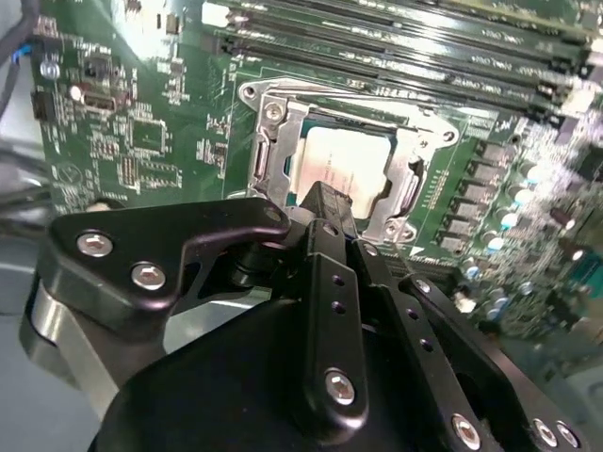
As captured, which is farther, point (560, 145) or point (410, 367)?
point (560, 145)

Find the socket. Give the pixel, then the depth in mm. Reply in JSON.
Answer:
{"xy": [268, 156], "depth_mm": 178}

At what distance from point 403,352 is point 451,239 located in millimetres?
129

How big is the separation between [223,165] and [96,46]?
7.4 cm

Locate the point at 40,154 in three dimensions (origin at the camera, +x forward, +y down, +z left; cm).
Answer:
(20.1, -3.7, 14.1)

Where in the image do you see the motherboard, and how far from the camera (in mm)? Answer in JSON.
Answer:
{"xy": [140, 132], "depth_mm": 178}

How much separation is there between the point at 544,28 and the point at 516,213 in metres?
0.087

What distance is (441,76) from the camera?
161mm

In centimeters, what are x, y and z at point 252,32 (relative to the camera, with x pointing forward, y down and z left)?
(15.2, -7.8, 1.9)

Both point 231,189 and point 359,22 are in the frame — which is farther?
point 231,189

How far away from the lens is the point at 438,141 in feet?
0.577

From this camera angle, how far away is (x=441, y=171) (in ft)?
0.608

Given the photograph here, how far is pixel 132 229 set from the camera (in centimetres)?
8.0

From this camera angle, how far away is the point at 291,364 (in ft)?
0.235

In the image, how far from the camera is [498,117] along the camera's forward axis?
171 millimetres

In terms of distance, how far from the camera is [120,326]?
0.221ft

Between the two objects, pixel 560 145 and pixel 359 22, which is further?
pixel 560 145

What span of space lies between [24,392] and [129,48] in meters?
0.152

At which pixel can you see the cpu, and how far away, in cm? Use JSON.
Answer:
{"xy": [344, 160], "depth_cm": 17.5}

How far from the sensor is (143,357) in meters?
0.068
